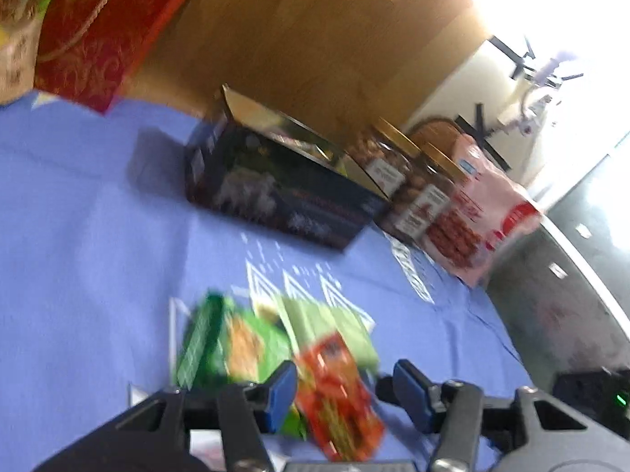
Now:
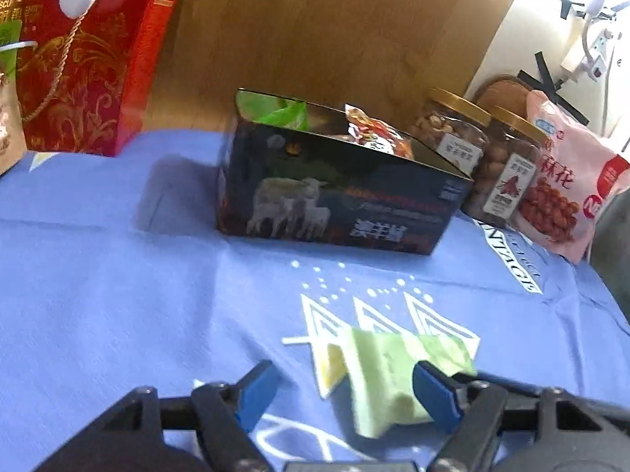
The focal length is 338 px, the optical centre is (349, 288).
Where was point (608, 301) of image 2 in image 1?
[496, 323]
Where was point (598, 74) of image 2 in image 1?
[528, 132]
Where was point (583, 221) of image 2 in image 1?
[483, 252]
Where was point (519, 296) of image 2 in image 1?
[412, 299]
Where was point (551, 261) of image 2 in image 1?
[448, 280]
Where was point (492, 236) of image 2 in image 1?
[398, 248]
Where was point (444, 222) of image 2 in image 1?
[359, 229]
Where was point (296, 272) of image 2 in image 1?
[244, 244]
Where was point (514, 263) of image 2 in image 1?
[413, 274]
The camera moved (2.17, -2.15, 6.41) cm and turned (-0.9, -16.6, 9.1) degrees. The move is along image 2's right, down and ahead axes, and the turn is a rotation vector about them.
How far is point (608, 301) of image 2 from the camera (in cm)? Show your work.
Same point in image 1: (496, 323)
Lens distortion: too large to triangulate
Estimated depth ≈ 44.8 cm
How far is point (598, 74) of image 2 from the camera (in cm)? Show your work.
Same point in image 1: (528, 132)
Lens distortion: too large to triangulate
Estimated depth ≈ 33.9 cm
